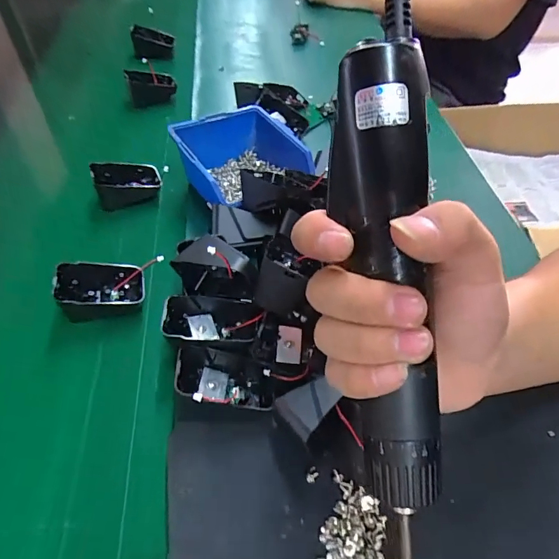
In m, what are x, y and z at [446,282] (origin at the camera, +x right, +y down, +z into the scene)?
(0.071, 0.001, 0.180)

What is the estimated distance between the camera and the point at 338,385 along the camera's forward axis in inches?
7.27

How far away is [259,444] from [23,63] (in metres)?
1.413

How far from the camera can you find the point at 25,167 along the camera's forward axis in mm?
1523

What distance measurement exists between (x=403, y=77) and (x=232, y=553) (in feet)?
0.862

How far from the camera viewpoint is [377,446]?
184 mm

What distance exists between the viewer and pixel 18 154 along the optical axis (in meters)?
1.492

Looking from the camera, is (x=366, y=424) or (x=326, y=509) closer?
(x=366, y=424)

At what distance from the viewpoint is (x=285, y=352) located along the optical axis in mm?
314

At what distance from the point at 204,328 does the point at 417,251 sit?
0.208 meters

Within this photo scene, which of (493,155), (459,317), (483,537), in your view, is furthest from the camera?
(493,155)

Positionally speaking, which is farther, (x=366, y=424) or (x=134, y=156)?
(x=134, y=156)

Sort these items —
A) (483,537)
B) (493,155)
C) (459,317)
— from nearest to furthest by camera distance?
(459,317) < (483,537) < (493,155)

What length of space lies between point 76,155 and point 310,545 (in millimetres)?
1601

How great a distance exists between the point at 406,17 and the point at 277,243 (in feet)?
0.605

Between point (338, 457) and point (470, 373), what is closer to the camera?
point (470, 373)

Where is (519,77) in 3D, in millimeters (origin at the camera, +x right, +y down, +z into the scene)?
(547, -459, 961)

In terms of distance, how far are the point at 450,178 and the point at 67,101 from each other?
1372 millimetres

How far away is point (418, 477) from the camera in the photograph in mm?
180

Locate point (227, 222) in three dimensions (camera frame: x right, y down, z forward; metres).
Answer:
(-0.047, -0.052, 0.380)

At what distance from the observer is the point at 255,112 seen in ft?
1.549

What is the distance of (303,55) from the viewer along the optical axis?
29.55 inches

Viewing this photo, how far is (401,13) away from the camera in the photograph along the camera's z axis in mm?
180
